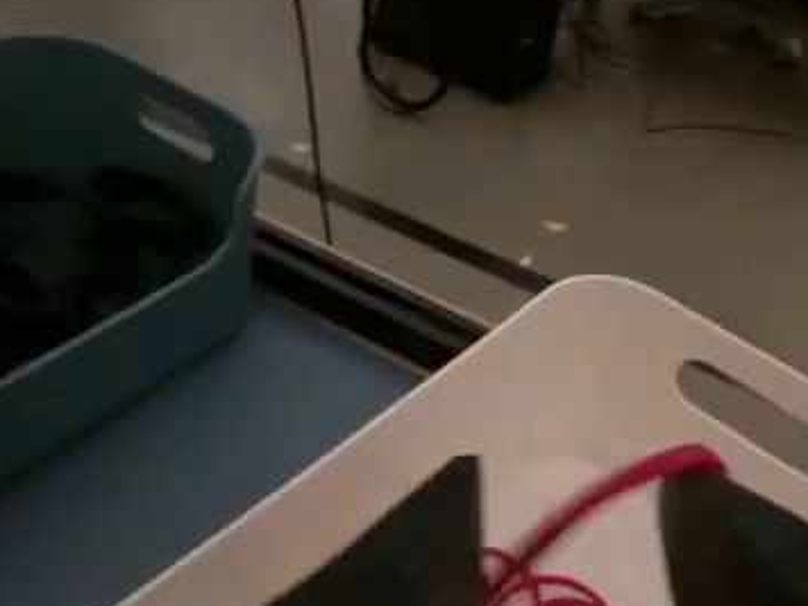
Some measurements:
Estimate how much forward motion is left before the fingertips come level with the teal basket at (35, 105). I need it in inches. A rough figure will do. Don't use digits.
Nine inches
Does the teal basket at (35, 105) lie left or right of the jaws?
Left
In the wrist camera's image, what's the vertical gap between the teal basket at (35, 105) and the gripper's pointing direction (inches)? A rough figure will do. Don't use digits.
Up two inches
